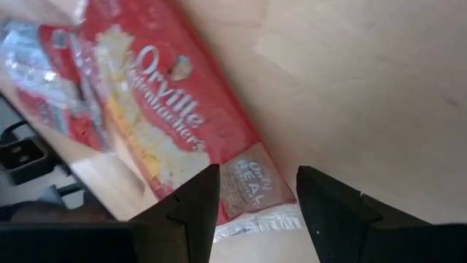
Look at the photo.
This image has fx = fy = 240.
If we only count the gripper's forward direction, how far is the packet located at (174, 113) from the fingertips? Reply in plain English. In the pointing direction, the distance still to close between the jaws and the packet located at (174, 113) is 2.4 centimeters.
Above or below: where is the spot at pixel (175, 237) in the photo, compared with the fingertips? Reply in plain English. In the photo, the spot at pixel (175, 237) is below the fingertips.
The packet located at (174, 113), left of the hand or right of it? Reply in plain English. Measured against the claw, the packet located at (174, 113) lies left.
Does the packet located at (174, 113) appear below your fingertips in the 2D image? No.
